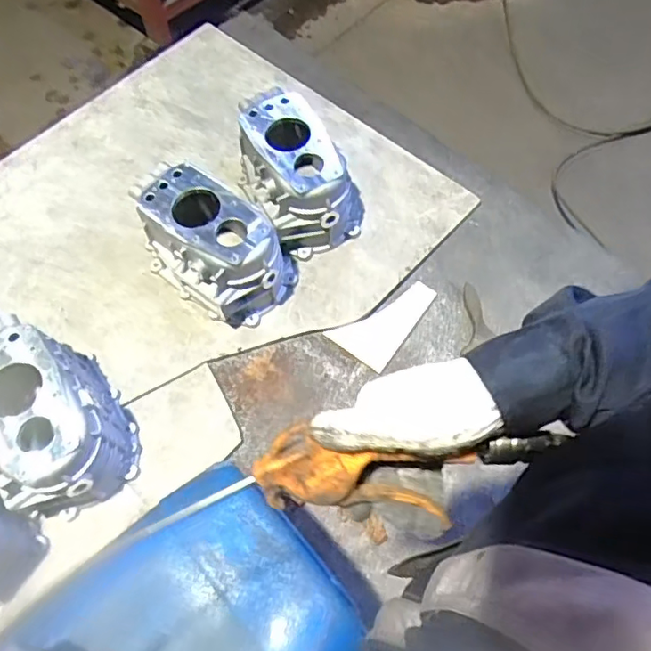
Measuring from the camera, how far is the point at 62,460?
2.467 feet

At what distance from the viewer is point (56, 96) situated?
1.85 meters

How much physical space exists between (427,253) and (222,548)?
0.63m

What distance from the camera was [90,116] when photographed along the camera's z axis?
3.976 feet

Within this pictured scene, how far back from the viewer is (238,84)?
1.25 m

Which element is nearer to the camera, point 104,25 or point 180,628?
point 180,628

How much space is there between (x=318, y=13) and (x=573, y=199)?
1.02 m

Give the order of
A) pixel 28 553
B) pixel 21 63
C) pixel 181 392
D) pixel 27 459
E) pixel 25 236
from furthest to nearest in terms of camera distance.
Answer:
pixel 21 63, pixel 25 236, pixel 181 392, pixel 28 553, pixel 27 459

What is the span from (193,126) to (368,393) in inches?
39.60

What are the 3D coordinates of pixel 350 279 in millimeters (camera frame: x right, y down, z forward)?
(44, -82, 1019)

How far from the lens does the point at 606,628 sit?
156 millimetres

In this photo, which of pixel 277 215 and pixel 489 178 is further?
pixel 489 178

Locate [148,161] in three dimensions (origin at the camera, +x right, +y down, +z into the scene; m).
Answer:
(-0.356, -0.330, 1.160)

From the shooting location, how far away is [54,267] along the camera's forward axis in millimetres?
1051

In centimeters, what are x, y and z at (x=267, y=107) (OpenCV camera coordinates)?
(-10.1, -38.1, 100.3)

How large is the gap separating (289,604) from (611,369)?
442 millimetres

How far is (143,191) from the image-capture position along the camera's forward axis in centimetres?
93.4

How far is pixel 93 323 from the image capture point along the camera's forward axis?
1.01 metres

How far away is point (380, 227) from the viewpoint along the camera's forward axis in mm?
1070

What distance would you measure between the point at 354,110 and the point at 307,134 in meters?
0.24

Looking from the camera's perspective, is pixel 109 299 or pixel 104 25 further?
pixel 104 25

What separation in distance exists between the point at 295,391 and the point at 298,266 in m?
0.24

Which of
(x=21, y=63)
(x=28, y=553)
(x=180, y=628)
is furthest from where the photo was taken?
(x=21, y=63)
